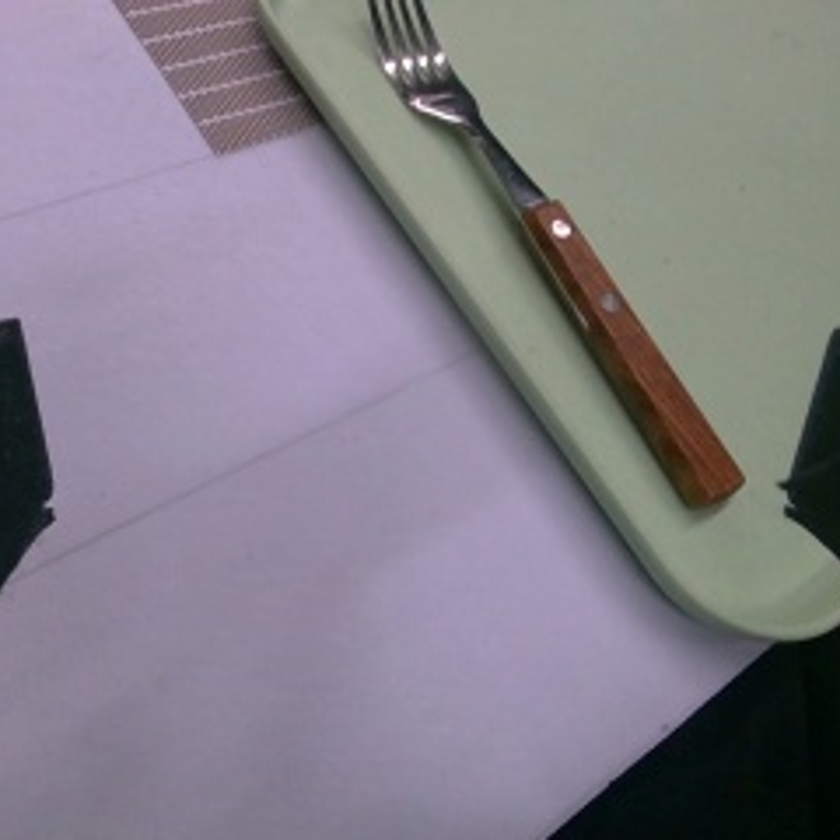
Query: If the green tray @ x=824, y=166 were shoved to the right across the picture, would it head toward the middle or the edge?
Result: the edge
Query: Suppose the right side of the image were blacked out. Would the wooden handle be hidden?
Result: yes
